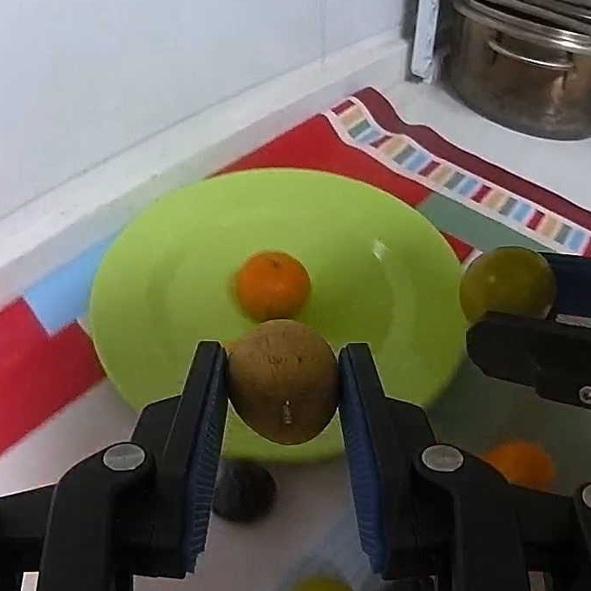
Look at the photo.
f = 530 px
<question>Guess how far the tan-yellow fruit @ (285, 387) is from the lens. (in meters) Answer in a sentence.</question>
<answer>The tan-yellow fruit @ (285, 387) is at a depth of 0.104 m.</answer>
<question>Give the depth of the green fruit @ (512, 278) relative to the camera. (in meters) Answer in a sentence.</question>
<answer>The camera is separated from the green fruit @ (512, 278) by 0.139 m.</answer>
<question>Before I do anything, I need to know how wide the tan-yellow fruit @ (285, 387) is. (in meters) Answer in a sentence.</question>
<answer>The span of the tan-yellow fruit @ (285, 387) from edge to edge is 0.023 m.</answer>
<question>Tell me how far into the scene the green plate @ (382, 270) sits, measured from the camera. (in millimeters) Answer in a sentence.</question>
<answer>The camera sees the green plate @ (382, 270) at a depth of 324 mm.</answer>
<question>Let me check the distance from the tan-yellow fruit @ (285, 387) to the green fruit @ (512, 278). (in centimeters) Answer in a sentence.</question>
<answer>The Euclidean distance from the tan-yellow fruit @ (285, 387) to the green fruit @ (512, 278) measures 7.5 cm.</answer>
